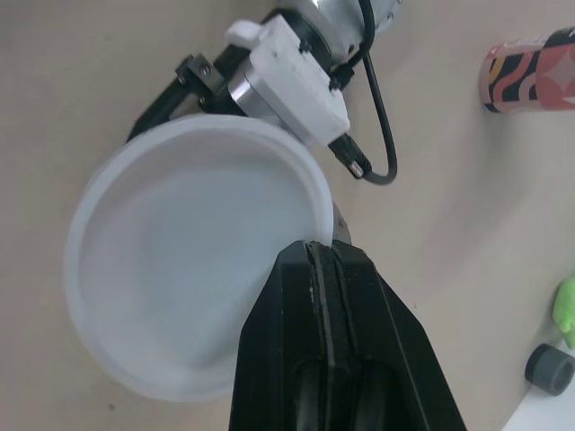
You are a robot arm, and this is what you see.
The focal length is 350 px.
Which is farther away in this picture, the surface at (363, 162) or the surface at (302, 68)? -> the surface at (363, 162)
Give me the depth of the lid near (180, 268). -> about 10.0 cm
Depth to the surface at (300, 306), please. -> about 6.5 cm
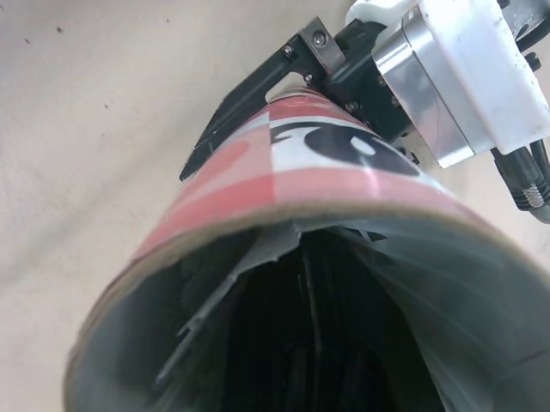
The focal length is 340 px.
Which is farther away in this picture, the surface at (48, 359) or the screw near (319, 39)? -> the surface at (48, 359)
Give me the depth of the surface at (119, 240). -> about 16.8 cm
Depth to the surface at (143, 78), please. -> about 15.8 cm
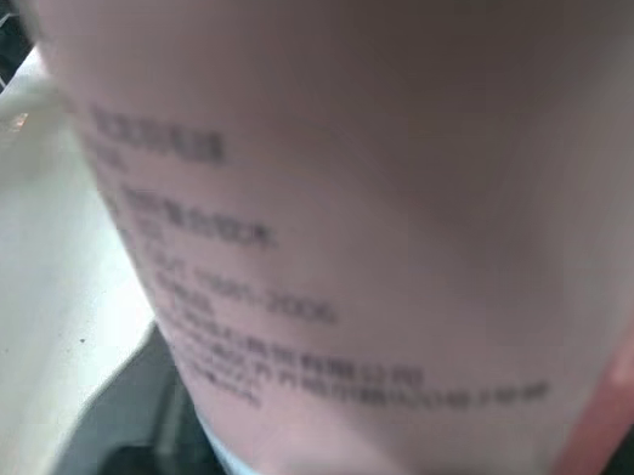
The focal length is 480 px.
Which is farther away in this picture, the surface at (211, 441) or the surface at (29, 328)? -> the surface at (29, 328)
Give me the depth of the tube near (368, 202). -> about 3.7 cm
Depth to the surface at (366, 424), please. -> about 5.0 cm
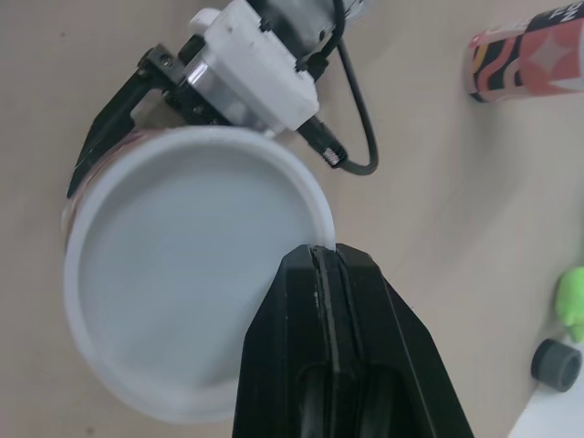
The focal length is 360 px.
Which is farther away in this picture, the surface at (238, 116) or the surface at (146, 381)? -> the surface at (238, 116)
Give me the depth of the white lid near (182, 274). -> about 9.4 cm
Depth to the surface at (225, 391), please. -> about 9.3 cm
